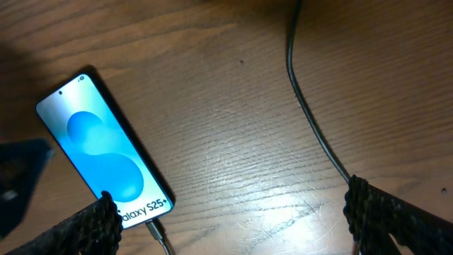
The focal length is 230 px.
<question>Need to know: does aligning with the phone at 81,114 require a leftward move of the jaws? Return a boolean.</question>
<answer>True</answer>
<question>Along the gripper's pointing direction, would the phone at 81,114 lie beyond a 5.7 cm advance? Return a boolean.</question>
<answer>True</answer>
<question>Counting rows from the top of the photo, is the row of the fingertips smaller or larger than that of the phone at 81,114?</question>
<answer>Larger</answer>
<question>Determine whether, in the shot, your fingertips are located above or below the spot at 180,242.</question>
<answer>Above</answer>
